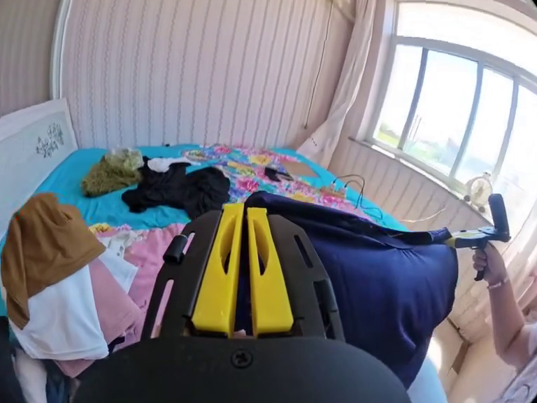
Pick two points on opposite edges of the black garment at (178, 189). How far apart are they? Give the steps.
Actual size ≈ 43.6 cm
Edges: (137, 185), (228, 195)
Apparent size = √((228 − 137)² + (195 − 185)²) = 92 px
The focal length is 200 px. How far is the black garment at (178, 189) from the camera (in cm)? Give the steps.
Depth = focal length × actual size / apparent size = 200 × 43.6 / 92 = 94.8 cm
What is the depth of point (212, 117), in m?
1.454
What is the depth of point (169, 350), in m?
0.046
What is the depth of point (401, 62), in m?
1.204
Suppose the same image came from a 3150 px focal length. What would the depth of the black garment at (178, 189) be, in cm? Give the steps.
Depth = focal length × actual size / apparent size = 3150 × 43.6 / 92 = 1492.8 cm
